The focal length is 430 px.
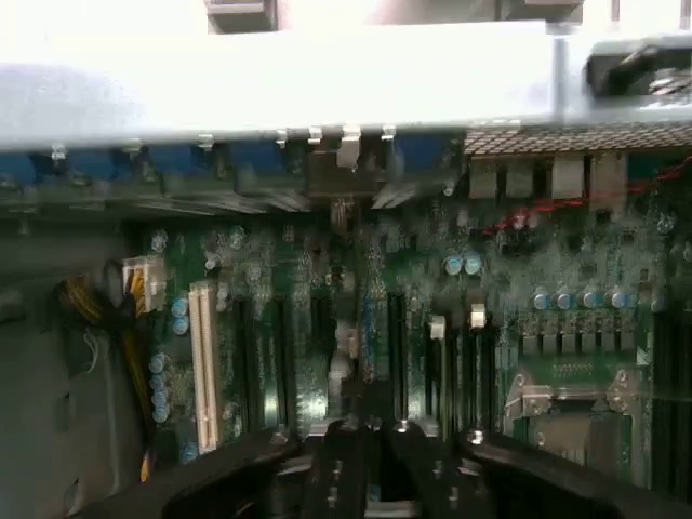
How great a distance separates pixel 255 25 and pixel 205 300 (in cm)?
14.3

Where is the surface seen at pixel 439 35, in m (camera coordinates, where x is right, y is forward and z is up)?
(0.017, 0.075, 0.041)

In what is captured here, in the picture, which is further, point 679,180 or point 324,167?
point 679,180

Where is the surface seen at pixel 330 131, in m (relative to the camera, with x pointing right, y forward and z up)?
(-0.003, 0.077, 0.024)

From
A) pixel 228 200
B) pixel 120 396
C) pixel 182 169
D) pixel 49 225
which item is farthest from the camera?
pixel 120 396

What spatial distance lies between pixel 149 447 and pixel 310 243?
0.137 meters

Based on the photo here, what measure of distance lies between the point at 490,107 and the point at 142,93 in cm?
6.2

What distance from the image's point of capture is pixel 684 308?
226mm

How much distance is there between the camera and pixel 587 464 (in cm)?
23.4

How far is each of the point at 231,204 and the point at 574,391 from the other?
0.666 feet

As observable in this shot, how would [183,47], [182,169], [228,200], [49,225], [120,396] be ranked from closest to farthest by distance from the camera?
[183,47] → [182,169] → [228,200] → [49,225] → [120,396]

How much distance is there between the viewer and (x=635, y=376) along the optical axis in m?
0.232

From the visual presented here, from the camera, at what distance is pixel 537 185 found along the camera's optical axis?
0.212 metres

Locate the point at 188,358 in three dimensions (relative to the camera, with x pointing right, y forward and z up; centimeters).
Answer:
(-8.5, 23.0, -5.1)

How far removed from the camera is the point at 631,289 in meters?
0.229

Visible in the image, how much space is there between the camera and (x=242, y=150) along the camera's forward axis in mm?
106

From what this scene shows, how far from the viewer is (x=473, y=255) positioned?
22.9 centimetres

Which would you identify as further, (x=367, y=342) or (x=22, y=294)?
(x=367, y=342)

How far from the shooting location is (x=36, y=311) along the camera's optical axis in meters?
0.161

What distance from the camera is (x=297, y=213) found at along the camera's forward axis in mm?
228

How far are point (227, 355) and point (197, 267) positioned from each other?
1.99 inches

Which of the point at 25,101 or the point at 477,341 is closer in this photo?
the point at 25,101

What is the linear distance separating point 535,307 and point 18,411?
0.769ft
